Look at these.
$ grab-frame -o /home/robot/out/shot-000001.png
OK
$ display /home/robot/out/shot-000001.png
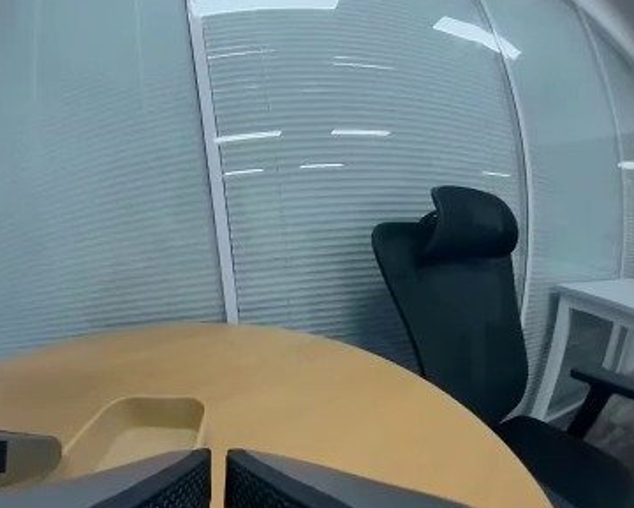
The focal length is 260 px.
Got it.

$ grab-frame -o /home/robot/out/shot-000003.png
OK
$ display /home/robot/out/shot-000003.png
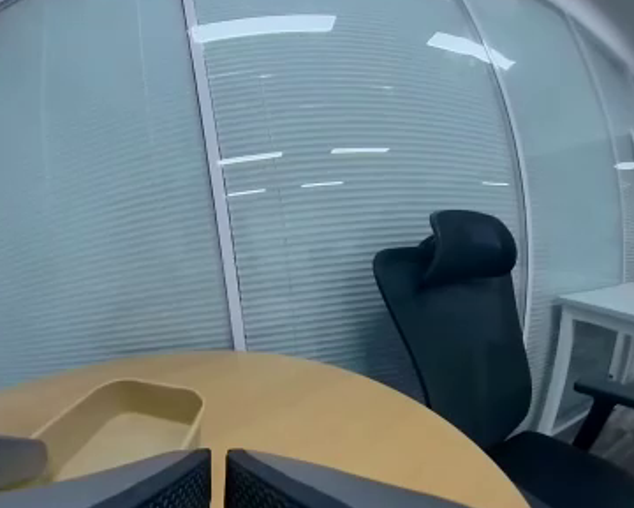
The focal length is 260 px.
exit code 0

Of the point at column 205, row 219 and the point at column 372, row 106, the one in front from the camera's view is the point at column 205, row 219.
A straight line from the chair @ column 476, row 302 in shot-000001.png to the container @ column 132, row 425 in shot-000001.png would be 76.3 cm long.
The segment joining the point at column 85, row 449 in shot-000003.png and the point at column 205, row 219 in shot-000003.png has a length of 60.7 cm.
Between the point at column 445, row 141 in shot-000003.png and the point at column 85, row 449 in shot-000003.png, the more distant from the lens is the point at column 445, row 141 in shot-000003.png.
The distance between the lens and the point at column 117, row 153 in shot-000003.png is 59.7 cm.
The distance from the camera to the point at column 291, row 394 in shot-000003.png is 39.7 cm.
